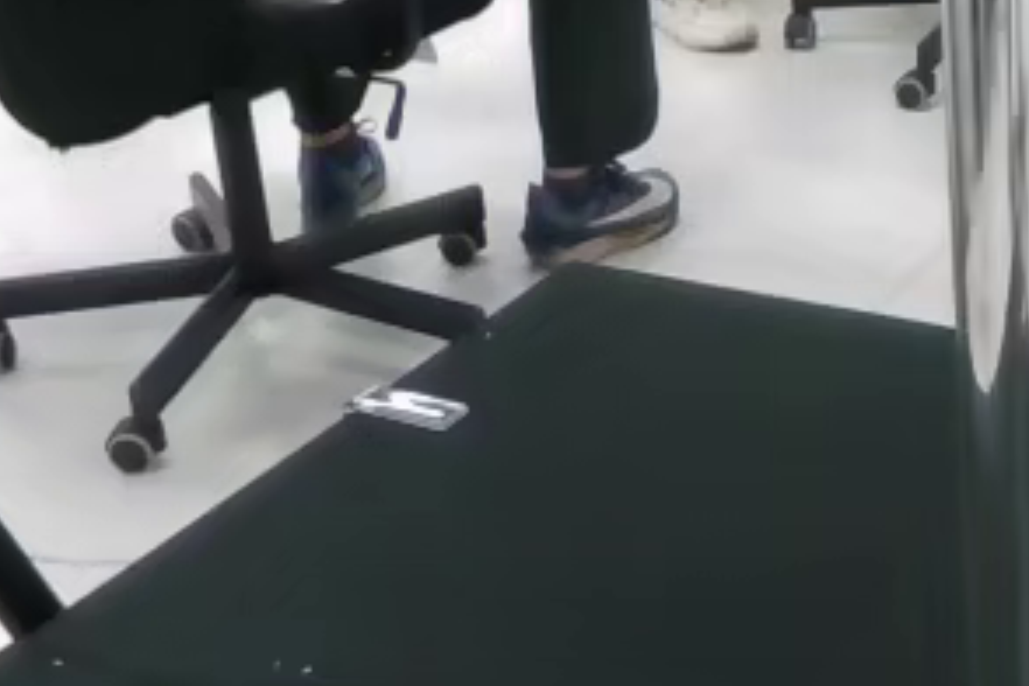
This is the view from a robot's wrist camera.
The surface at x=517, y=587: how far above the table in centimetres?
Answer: approximately 0.0 centimetres
